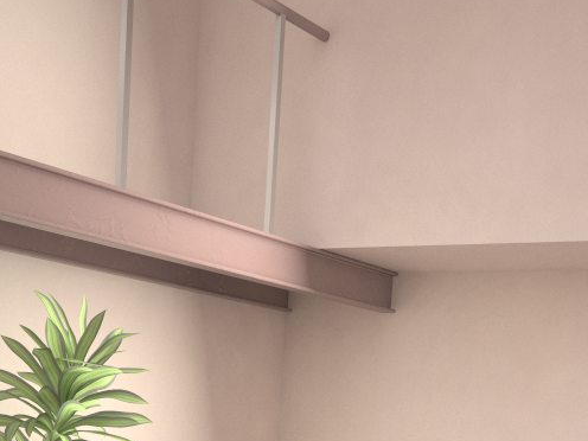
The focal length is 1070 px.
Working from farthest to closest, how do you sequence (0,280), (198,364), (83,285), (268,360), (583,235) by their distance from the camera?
(268,360)
(198,364)
(83,285)
(0,280)
(583,235)

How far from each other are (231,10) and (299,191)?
1.00m

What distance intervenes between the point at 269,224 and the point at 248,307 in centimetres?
103

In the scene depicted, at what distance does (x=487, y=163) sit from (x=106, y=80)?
1824 millimetres

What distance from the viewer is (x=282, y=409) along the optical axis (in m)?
6.13

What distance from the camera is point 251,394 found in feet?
19.6

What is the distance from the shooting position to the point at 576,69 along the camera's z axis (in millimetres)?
4645

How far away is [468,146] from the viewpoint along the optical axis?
4.89 m

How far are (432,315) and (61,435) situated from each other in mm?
2239

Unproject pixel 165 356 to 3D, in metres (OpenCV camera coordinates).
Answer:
(-0.64, 0.65, 5.48)

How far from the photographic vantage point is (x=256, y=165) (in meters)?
5.62

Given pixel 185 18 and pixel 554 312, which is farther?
pixel 185 18

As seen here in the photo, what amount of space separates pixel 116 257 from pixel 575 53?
2.21m

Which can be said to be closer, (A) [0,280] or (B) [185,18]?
(A) [0,280]

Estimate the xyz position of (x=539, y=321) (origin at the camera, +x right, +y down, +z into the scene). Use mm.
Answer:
(1180, 452, 5248)

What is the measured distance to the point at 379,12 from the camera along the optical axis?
532cm

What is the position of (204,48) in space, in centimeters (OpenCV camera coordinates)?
(-43, -80, 596)

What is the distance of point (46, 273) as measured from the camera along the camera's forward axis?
4.98m

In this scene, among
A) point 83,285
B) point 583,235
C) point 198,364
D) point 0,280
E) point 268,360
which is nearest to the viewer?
point 583,235

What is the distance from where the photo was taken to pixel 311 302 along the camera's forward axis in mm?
6136

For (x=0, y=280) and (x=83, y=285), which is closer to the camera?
(x=0, y=280)

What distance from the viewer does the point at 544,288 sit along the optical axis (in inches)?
208

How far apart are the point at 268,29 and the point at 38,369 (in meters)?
2.21
